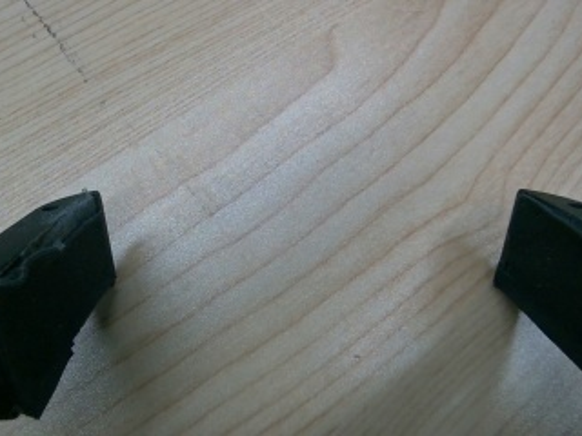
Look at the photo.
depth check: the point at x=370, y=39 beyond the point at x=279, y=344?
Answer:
yes
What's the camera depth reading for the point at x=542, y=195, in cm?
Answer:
8.1 centimeters
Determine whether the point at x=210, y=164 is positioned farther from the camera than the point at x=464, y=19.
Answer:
no
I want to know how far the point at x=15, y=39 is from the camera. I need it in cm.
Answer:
12.1 centimeters
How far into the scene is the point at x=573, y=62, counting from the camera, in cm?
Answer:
12.6 centimeters
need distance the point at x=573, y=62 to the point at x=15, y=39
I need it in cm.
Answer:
17.6 centimeters
